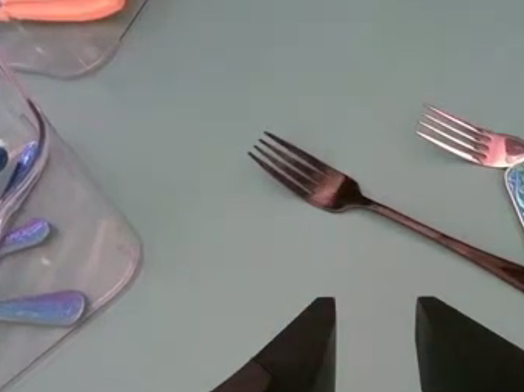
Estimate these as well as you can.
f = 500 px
[request] To push the iridescent utensil @ (523,176) toward the dark fork @ (317,184), which side of the iridescent utensil @ (523,176) does my hand go on, left or right, from the camera's view?
[reply] Right.
[request] If the image were flipped horizontally, which would be further left, the dark fork @ (317,184) or the iridescent utensil @ (523,176)?
[reply] The iridescent utensil.
[request] A graduated filter darkens the photo progressively toward its top edge. Which of the orange handle @ (80,9) or the iridescent utensil @ (523,176) gets darkened more?
[reply] The orange handle.
